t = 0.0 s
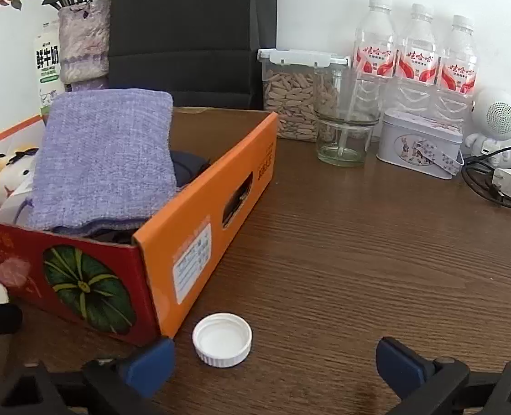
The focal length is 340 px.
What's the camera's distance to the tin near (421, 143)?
Its depth is about 15.1 in.
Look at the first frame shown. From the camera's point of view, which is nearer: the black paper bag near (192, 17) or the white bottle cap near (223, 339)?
Going with the white bottle cap.
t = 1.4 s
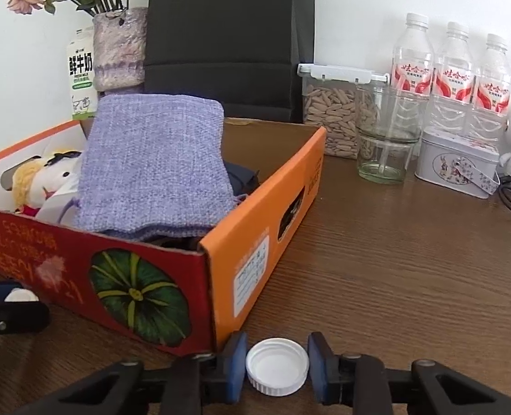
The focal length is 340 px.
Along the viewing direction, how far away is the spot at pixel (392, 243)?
The depth is 10.4 in.
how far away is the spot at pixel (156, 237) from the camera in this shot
Maybe 6.6 in.
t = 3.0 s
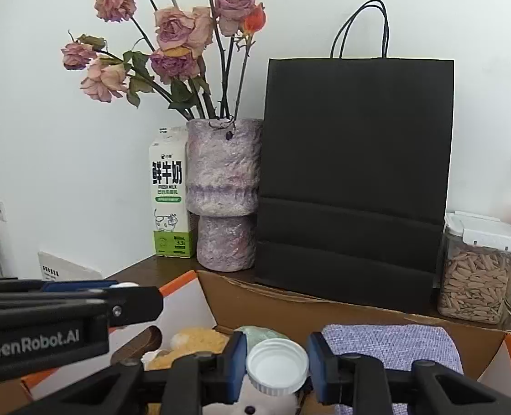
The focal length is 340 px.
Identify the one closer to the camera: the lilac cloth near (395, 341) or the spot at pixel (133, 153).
The lilac cloth near (395, 341) is the nearer one.
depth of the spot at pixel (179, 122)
26.5 in, roughly.
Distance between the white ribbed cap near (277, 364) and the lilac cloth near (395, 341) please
Close to 3.8 in.
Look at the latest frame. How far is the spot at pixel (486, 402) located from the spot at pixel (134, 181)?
Estimated: 31.3 in.
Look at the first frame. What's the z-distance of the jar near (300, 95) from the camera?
It's roughly 17.3 in from the lens.
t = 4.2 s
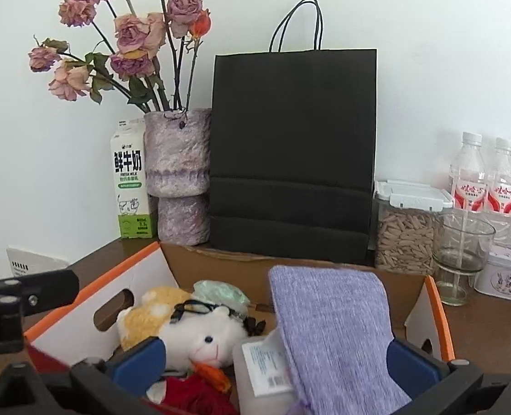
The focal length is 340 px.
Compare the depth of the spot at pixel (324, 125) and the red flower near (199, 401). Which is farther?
It would be the spot at pixel (324, 125).
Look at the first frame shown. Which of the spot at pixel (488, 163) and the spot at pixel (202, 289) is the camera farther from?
The spot at pixel (488, 163) sits farther back.
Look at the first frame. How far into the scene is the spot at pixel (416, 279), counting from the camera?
Approximately 8.5 in.
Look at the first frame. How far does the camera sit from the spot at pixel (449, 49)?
Its depth is about 15.7 in.
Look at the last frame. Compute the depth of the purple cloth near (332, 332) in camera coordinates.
Its depth is about 8.4 in.
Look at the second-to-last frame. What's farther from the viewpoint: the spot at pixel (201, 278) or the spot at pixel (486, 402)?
The spot at pixel (201, 278) is further.
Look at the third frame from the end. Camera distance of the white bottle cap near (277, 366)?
Looks like 5.4 in.
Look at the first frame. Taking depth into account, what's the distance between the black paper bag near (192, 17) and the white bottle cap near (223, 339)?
I get 17.3 in.
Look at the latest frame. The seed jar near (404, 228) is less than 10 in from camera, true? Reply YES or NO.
NO
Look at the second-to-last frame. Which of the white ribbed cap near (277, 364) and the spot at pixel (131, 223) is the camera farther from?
The farther one is the spot at pixel (131, 223).
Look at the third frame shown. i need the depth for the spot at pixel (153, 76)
I'd say 21.8 in.
